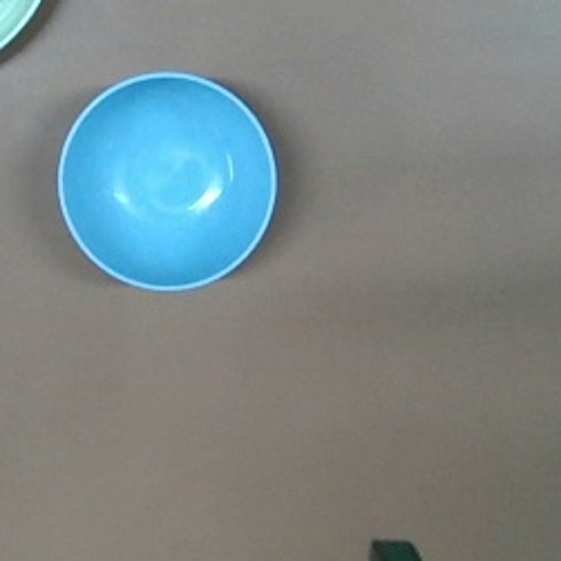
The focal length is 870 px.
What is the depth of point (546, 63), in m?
0.561
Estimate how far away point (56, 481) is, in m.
0.638
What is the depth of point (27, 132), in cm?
58.5
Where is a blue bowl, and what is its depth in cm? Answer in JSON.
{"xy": [168, 159], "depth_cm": 56.7}
